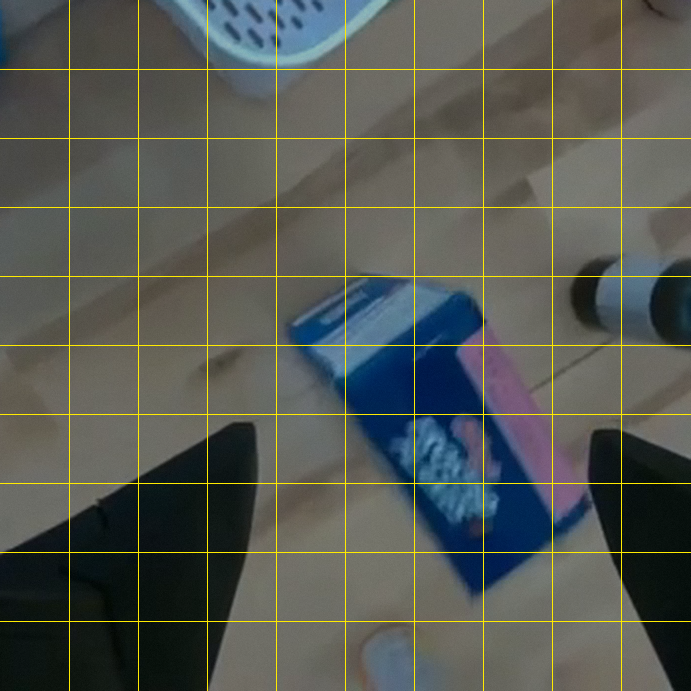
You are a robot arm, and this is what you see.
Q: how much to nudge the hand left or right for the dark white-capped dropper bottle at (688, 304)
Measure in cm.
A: 9.9 cm right
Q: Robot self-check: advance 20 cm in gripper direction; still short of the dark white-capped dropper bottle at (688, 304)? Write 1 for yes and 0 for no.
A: 0
